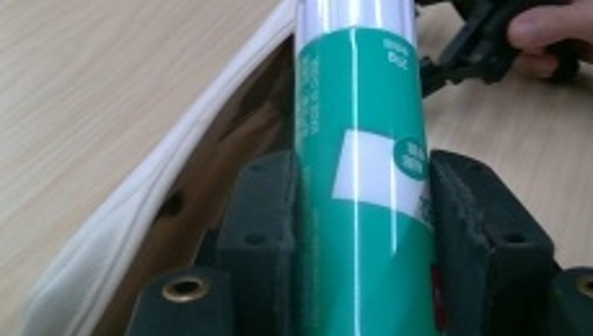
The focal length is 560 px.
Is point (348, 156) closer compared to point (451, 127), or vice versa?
point (348, 156)

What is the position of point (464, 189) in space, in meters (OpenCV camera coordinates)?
(0.026, 0.003, 0.088)

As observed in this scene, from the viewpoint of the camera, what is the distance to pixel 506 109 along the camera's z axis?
1.241ft

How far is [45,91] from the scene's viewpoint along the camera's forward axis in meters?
0.357

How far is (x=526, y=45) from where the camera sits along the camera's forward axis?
32.4cm

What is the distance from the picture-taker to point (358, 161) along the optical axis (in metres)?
0.097

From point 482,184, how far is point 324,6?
0.061m

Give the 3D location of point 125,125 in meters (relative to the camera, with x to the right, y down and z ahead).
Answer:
(-0.103, -0.026, 0.341)

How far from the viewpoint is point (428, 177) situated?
4.07 inches

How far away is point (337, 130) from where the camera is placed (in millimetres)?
103

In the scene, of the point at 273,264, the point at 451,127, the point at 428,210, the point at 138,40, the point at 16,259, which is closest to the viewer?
the point at 273,264

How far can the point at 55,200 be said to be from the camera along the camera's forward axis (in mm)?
297

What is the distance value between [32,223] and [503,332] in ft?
0.866

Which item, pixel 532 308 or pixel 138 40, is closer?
pixel 532 308

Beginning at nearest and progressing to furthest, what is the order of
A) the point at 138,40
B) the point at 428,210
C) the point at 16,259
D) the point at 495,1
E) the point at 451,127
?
the point at 428,210
the point at 16,259
the point at 495,1
the point at 451,127
the point at 138,40

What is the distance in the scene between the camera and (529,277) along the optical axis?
0.244ft

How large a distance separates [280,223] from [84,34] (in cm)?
37.1

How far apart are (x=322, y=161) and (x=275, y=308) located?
3.2 centimetres

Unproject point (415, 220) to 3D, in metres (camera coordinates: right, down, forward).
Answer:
(0.020, 0.009, 0.094)

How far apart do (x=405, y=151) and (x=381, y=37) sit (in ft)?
0.102

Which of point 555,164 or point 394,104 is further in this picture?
point 555,164

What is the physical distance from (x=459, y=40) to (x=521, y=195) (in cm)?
9.9

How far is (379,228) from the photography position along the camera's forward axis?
9.1 cm
